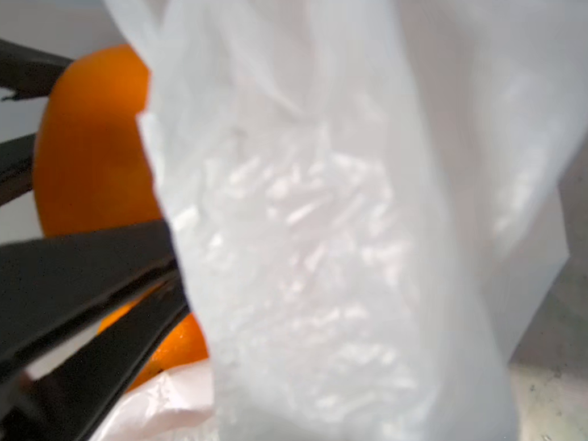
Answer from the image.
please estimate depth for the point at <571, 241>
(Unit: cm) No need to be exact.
It's about 13 cm away.
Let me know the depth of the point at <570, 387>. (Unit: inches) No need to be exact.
I'd say 5 in.
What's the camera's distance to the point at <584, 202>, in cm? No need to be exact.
About 13 cm from the camera.
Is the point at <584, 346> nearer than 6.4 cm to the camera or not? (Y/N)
N
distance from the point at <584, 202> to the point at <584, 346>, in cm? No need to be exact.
I'd say 5 cm.
